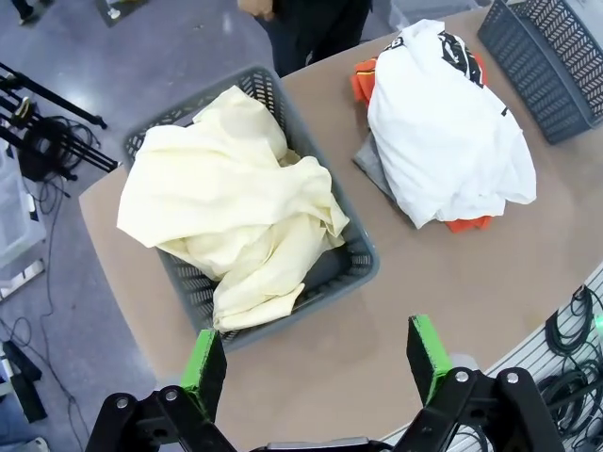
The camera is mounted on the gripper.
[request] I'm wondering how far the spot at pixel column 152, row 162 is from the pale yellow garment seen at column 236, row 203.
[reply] Just about 11.3 cm.
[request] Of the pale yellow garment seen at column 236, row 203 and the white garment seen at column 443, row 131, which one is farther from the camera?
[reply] Probably the white garment.
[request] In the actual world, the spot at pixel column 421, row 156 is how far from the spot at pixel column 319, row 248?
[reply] Just about 18.8 cm.
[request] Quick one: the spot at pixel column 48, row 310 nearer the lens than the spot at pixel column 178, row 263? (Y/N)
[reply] N
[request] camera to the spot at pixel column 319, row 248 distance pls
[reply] It's 40.9 cm away.
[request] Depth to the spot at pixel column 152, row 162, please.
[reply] Estimated at 35.3 cm.
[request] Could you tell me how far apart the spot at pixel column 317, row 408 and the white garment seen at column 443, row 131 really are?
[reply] Roughly 44.0 cm.
